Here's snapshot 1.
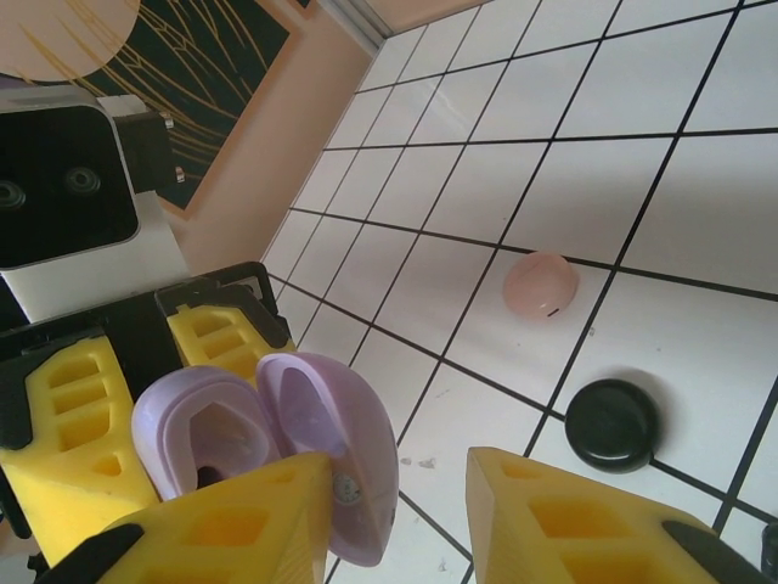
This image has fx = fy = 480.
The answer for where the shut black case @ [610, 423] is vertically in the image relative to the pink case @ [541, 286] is down.
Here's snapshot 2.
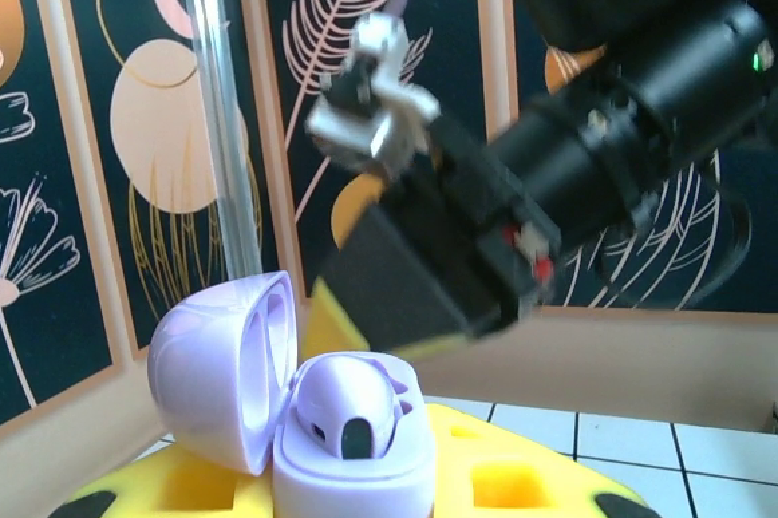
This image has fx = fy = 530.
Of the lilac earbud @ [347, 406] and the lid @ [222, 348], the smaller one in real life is the lilac earbud.
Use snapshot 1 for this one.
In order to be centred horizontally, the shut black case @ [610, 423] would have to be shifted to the left.
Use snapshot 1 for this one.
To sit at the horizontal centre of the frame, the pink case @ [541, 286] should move left.
